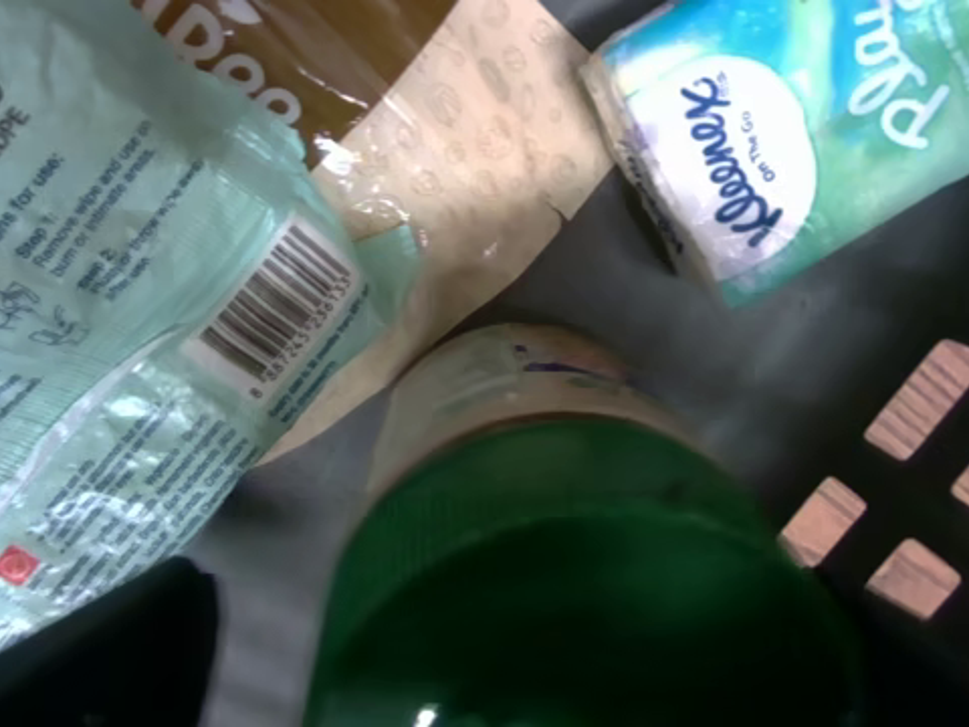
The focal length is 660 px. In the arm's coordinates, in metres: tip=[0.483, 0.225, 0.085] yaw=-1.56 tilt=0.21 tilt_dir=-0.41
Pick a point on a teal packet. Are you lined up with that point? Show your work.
Teal packet: pixel (122, 295)
Going straight down, the gripper lands at: (491, 597)
Gap right in the picture ≈ -0.053 m
Gap up in the picture ≈ 0.043 m
Picture right, in the arm's axes = (cos(yaw), sin(yaw)) = (cos(-1.56), sin(-1.56)) = (0.011, -1.000)
Picture up, in the arm's axes = (-sin(yaw), cos(yaw)) = (1.000, 0.011)
Move = gap right × picture right + gap up × picture up = -0.053 × (0.011, -1.000) + 0.043 × (1.000, 0.011) = (0.042, 0.053) m
New position = tip + move = (0.483, 0.225) + (0.042, 0.053) = (0.525, 0.278) m
Length of the move = √(0.042² + 0.053²) = 0.068 m
Lined up (within 0.02 m)? 0.068 ≥ 0.02, so no
